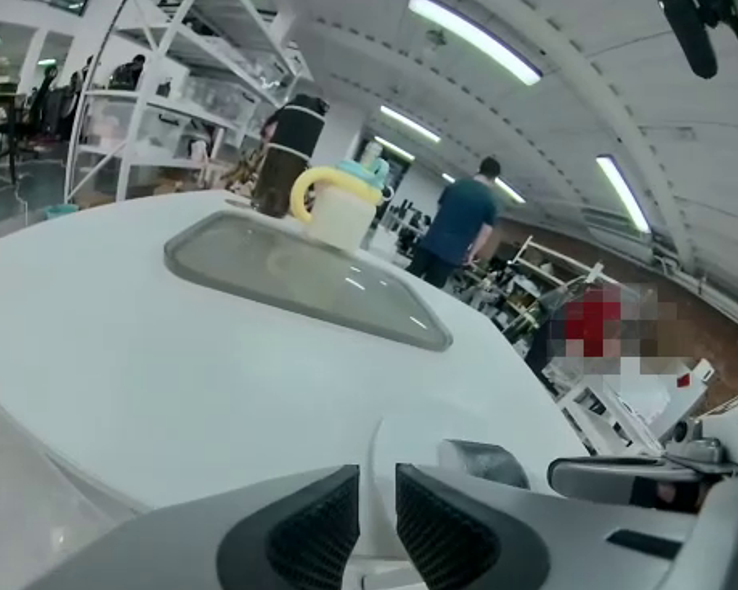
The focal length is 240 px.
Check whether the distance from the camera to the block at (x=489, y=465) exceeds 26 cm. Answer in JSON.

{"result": false}

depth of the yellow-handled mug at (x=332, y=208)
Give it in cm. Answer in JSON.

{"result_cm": 44.7}

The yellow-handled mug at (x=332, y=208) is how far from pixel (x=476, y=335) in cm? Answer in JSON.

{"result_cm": 37.0}

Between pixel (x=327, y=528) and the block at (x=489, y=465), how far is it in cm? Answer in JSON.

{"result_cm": 11.7}

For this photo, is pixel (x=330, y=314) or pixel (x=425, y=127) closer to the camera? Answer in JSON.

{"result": "pixel (x=330, y=314)"}

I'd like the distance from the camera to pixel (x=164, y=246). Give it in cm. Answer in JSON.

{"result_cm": 21.0}

